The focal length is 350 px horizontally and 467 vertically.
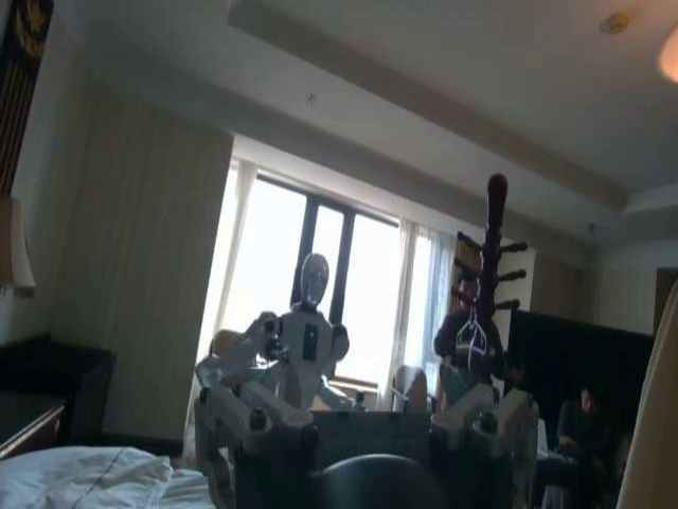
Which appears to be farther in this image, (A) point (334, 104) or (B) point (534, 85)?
(A) point (334, 104)

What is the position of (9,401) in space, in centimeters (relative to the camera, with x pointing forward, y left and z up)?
(171.5, 167.7, -53.9)

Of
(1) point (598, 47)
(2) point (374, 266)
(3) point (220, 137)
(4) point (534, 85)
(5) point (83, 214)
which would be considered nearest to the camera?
(1) point (598, 47)

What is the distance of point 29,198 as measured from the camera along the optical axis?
87.66 inches

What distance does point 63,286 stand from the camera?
281.4 centimetres

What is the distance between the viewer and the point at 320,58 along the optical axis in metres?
2.518

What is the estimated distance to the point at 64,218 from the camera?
2735 millimetres

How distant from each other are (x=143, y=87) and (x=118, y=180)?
0.654 metres

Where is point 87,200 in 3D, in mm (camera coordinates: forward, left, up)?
(2887, 2168, 360)

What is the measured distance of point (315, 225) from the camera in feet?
16.021

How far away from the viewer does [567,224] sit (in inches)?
168.89

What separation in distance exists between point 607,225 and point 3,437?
530.5cm

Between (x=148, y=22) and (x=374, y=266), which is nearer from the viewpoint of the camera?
(x=148, y=22)

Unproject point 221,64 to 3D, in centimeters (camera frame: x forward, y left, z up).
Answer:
(283.4, 100.8, 119.8)

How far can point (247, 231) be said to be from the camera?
4.521 metres

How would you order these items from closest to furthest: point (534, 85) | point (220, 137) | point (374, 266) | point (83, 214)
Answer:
1. point (534, 85)
2. point (83, 214)
3. point (220, 137)
4. point (374, 266)

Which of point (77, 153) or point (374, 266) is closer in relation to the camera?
point (77, 153)

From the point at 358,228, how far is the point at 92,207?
3251 mm

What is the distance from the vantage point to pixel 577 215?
3.992m

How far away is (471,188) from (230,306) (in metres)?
3.133

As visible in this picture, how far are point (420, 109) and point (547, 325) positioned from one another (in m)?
2.755

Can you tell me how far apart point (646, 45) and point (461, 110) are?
1.205 meters

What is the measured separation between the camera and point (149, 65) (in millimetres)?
3005
